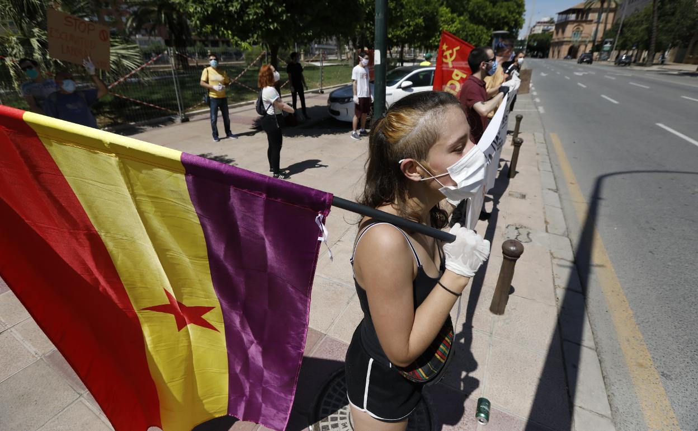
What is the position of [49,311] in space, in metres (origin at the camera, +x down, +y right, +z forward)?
(0.42, -1.30, 1.52)

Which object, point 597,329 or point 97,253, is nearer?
point 97,253

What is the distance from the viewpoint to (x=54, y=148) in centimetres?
125

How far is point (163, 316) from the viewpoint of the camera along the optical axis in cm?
156

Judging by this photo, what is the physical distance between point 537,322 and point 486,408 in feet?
4.12

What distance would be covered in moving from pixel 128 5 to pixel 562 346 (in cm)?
2291

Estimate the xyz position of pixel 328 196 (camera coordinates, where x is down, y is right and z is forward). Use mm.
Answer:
(-61, -66, 1103)

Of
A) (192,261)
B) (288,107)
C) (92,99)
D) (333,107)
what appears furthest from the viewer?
(333,107)

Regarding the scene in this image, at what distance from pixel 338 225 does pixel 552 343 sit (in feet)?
9.24

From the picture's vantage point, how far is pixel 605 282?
3799mm

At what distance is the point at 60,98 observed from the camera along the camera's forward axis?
445cm

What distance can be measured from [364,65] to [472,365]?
749 centimetres

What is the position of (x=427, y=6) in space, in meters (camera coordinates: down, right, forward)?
(-14.74, 5.52, 24.67)

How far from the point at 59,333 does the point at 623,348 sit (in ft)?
12.9

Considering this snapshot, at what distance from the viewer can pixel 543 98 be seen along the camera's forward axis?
16.5 meters

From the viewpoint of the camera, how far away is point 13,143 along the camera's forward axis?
4.20 ft

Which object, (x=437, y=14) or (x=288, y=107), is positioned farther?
(x=437, y=14)

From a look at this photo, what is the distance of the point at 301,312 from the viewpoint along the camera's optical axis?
135 centimetres

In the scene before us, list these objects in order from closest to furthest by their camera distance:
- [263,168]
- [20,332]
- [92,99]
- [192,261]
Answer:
[192,261] < [20,332] < [92,99] < [263,168]

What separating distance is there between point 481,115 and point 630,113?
11243 millimetres

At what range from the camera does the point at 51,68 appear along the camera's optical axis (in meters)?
7.91

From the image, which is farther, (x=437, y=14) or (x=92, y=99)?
(x=437, y=14)

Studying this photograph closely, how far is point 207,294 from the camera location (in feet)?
4.81
